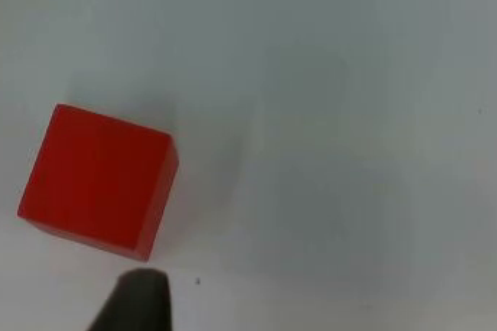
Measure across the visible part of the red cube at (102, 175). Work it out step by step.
True size ≈ 5.1 cm
Edges: (80, 242), (121, 120)
Apparent size = √((121 - 80)² + (242 - 120)²) = 129 px
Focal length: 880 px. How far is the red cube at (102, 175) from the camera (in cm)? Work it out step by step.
Depth = focal length · true size / apparent size = 880 · 5.1 / 129 = 34.8 cm
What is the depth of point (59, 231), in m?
0.354
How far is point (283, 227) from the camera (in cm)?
38.9
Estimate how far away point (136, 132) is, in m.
0.353
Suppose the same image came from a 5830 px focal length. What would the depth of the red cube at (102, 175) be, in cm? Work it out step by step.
Depth = focal length · true size / apparent size = 5830 · 5.1 / 129 = 230.5 cm
